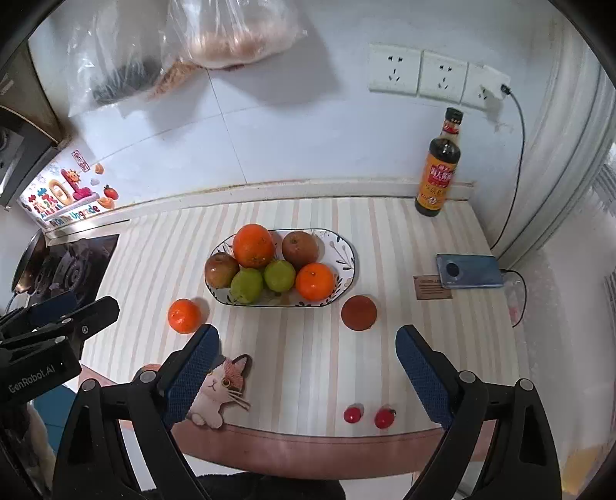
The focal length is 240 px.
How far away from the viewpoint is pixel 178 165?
0.459m

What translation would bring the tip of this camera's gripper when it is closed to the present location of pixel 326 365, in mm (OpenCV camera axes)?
(29, 125, 215)

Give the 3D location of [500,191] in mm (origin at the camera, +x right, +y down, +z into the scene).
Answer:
(464, -168, 411)

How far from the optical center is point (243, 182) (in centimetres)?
51.5

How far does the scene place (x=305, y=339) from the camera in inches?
14.57

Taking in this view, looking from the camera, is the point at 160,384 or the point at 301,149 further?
the point at 301,149

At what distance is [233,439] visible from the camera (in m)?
0.288

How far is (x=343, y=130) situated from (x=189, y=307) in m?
0.423

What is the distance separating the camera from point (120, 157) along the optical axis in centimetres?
40.7

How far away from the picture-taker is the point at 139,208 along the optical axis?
560 mm

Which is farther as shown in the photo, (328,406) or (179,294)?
(179,294)

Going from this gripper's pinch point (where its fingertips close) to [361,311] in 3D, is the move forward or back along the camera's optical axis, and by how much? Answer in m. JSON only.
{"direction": "forward", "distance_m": 0.209}

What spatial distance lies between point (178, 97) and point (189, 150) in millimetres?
132

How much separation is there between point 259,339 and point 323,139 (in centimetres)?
38.2

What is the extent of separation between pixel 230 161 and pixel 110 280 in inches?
17.75

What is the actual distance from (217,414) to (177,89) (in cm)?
56.8

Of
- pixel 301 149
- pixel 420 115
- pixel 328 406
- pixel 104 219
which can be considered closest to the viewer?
pixel 328 406

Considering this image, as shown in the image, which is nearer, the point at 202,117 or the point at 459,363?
the point at 459,363

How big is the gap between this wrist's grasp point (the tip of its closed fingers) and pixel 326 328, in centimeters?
25.9

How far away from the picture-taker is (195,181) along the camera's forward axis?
0.507m

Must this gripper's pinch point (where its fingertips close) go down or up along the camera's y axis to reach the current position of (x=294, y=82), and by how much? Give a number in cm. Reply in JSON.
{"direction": "up", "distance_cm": 33.1}

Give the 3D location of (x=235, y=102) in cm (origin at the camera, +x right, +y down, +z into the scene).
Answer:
(-12.6, -28.1, 34.0)

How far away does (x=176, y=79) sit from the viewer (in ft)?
0.825

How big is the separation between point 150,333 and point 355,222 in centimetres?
48.6

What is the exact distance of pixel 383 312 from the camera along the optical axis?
0.379m

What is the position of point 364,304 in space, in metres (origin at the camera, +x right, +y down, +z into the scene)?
(0.086, 0.065, 0.342)

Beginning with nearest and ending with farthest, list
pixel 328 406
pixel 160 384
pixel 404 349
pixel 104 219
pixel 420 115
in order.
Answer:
pixel 160 384
pixel 404 349
pixel 328 406
pixel 420 115
pixel 104 219
